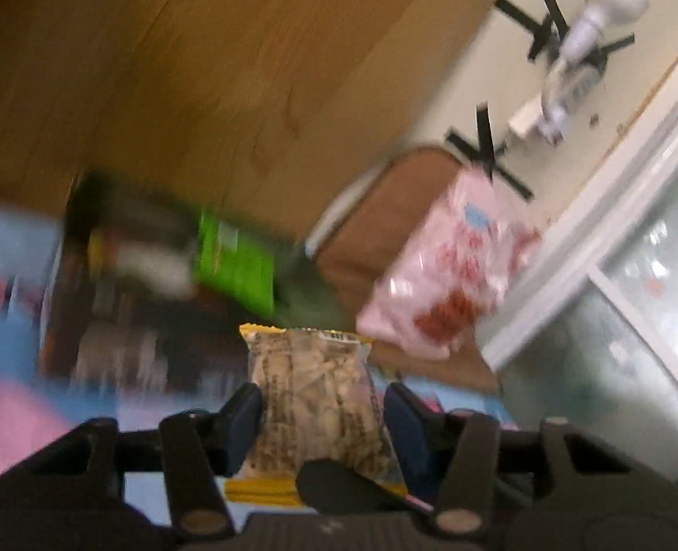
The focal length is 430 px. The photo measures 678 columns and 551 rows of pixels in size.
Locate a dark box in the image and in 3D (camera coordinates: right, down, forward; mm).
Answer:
[146, 300], at (-95, 12, 199)

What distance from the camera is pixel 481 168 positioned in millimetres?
443

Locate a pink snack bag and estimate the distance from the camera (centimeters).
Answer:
[453, 276], 48.0 centimeters

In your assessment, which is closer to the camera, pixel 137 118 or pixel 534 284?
pixel 137 118

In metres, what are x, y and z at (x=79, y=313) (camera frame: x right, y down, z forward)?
(-0.127, 0.017, 0.183)

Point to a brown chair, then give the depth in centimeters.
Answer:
(367, 225), 50.5 centimeters

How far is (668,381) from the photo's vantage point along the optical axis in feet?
1.634

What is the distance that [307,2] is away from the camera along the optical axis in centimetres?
30.6

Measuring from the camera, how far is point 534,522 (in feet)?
0.179

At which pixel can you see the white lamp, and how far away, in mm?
[603,5], 317 mm

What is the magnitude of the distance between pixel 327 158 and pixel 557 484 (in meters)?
0.402

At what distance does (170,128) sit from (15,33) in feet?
0.560

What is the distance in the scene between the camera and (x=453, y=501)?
0.063m

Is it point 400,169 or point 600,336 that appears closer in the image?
point 400,169

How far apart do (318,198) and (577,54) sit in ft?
1.082

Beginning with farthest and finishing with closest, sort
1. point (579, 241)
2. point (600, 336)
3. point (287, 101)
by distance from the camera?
point (579, 241), point (600, 336), point (287, 101)

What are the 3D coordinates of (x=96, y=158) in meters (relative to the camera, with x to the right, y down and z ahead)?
(-0.215, -0.107, 0.330)

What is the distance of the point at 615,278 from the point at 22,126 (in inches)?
31.71

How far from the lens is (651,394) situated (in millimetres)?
516

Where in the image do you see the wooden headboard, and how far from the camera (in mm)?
(217, 46), 309 mm

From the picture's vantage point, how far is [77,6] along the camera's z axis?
237 mm

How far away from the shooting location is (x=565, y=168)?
0.613 m
